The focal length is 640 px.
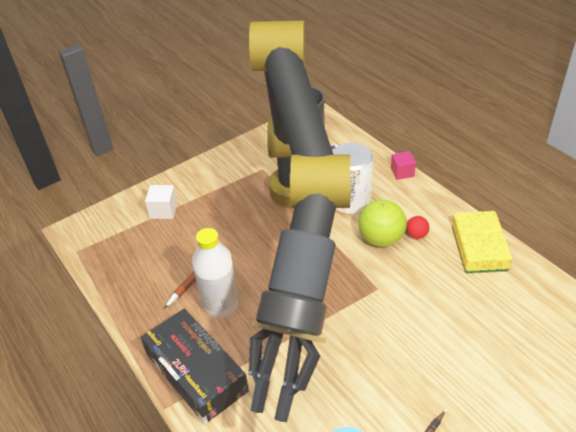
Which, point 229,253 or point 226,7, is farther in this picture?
point 226,7

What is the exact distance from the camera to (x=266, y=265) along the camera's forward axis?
1.08 meters

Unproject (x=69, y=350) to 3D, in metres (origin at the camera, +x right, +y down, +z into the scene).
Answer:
(-0.706, 0.435, 2.084)

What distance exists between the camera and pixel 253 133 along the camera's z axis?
1340 millimetres

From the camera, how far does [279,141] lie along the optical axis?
3.549ft

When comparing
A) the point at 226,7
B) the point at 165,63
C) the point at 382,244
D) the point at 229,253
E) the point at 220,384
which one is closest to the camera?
the point at 220,384

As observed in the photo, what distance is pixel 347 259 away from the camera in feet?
3.54

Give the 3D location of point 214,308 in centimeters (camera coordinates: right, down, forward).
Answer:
(-11.2, 14.1, 98.8)

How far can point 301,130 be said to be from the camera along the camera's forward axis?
0.81m

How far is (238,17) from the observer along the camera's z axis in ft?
11.92

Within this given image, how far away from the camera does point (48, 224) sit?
2.51m

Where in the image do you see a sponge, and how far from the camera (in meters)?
(481, 242), 1.046 meters

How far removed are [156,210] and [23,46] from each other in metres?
2.81

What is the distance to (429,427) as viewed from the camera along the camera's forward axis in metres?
0.85

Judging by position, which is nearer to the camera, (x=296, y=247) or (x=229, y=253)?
(x=296, y=247)

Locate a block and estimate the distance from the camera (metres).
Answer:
[161,202], 1.141 metres

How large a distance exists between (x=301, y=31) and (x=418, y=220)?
39.4cm

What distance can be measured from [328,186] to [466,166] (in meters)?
1.98

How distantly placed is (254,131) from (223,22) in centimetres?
244.4
